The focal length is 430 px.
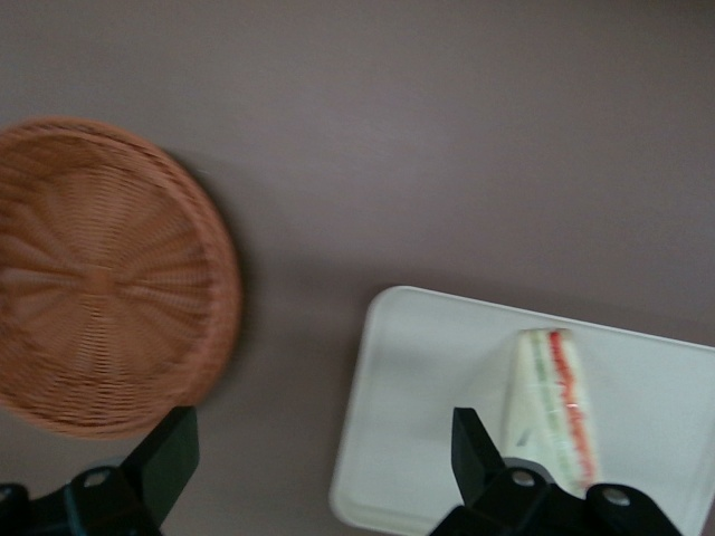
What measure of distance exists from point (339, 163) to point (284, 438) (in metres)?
0.286

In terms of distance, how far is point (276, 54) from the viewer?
0.393 m

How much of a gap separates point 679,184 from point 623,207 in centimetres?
5.2

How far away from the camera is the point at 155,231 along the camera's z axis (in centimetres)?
41.3

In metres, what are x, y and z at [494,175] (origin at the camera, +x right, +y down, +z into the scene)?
(0.124, -0.091, 0.402)

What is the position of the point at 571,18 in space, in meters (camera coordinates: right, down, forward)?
(0.185, -0.224, 0.377)

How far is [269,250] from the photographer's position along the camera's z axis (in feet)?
1.382

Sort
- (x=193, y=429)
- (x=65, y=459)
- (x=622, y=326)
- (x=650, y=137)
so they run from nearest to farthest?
(x=193, y=429)
(x=650, y=137)
(x=622, y=326)
(x=65, y=459)

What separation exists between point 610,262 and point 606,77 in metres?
0.168

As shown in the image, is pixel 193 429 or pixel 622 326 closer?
pixel 193 429

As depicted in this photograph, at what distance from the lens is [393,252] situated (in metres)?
0.417

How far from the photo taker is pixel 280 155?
16.02 inches

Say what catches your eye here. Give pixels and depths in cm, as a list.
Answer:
- tray (425, 369): 43.2 cm

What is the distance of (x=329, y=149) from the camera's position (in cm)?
40.4

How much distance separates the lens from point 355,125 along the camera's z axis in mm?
400

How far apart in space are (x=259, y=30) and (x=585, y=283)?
38.4cm

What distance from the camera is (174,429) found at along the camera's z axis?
129 millimetres

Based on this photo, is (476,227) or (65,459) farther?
(65,459)
